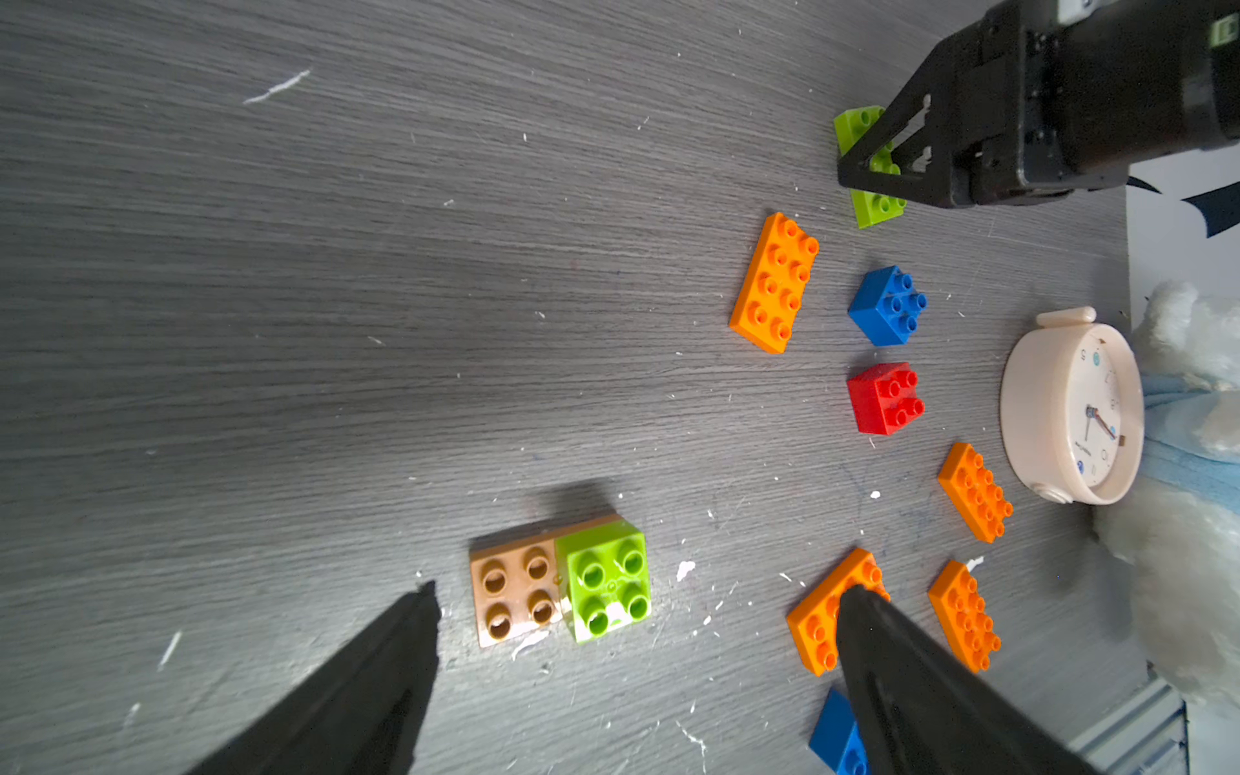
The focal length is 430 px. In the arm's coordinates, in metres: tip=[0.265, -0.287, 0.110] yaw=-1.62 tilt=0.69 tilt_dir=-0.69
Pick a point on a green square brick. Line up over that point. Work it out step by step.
Green square brick: pixel (606, 582)
Spot straight below the gripper: (529, 518)
Offset right in the image ~ 0.022 m
Offset up in the image ~ -0.018 m
Image right, in the arm's axes = (cos(yaw), sin(yaw)) = (cos(-1.62), sin(-1.62)) = (-0.049, -0.999)
Image up, in the arm's axes = (-sin(yaw), cos(yaw)) = (0.999, -0.049)
Move = offset right * image right + offset up * image up = 0.022 * (-0.049, -0.999) + (-0.018) * (0.999, -0.049) = (-0.019, -0.021) m
New position = tip + move = (0.265, -0.287) + (-0.019, -0.021) = (0.246, -0.308) m
Distance to move = sqrt((-0.019)**2 + (-0.021)**2) = 0.028 m
Already lined up (within 0.02 m)? 0.028 >= 0.02, so no
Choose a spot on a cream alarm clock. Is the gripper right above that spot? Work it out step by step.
Cream alarm clock: pixel (1074, 409)
Spot straight below the gripper: (529, 518)
Offset right in the image ~ 0.382 m
Offset up in the image ~ 0.038 m
Image right, in the arm's axes = (cos(yaw), sin(yaw)) = (cos(-1.62), sin(-1.62)) = (-0.049, -0.999)
Image up, in the arm's axes = (-sin(yaw), cos(yaw)) = (0.999, -0.049)
Move = offset right * image right + offset up * image up = 0.382 * (-0.049, -0.999) + 0.038 * (0.999, -0.049) = (0.019, -0.383) m
New position = tip + move = (0.265, -0.287) + (0.019, -0.383) = (0.284, -0.670) m
Distance to move = sqrt(0.019**2 + (-0.383)**2) = 0.383 m
Lined up (within 0.02 m)? 0.383 >= 0.02, so no
